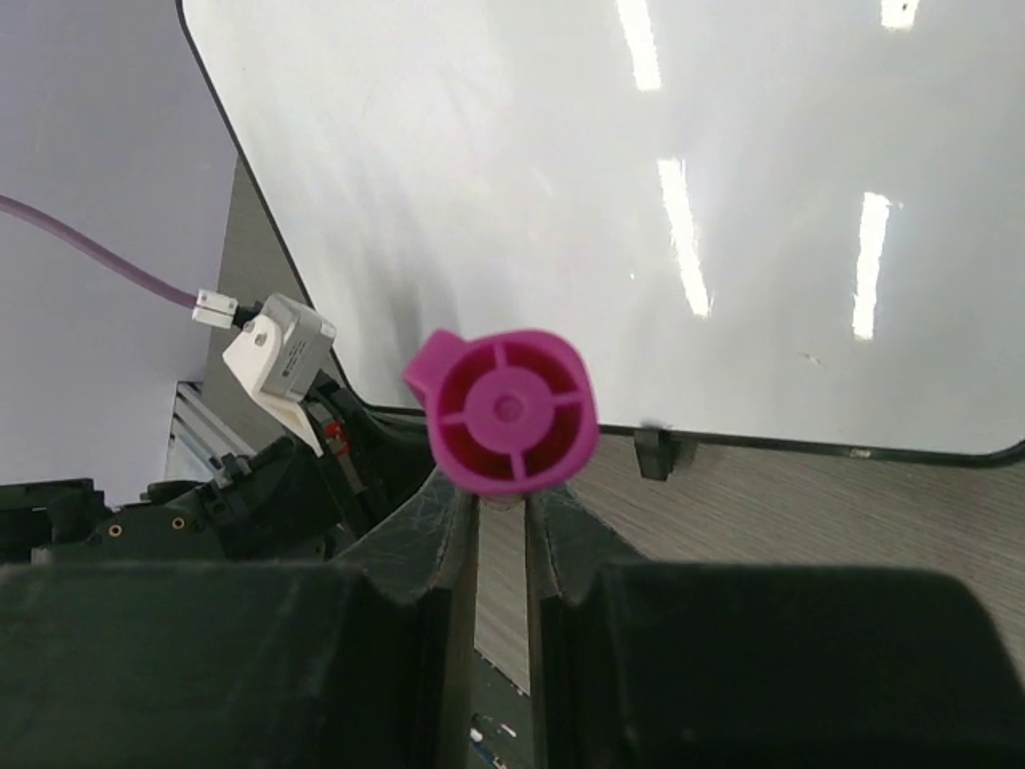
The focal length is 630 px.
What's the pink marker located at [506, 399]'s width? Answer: From the image, the width of the pink marker located at [506, 399] is estimated at 18 millimetres.
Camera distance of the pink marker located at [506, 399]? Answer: In camera coordinates, the pink marker located at [506, 399] has a depth of 69 millimetres.
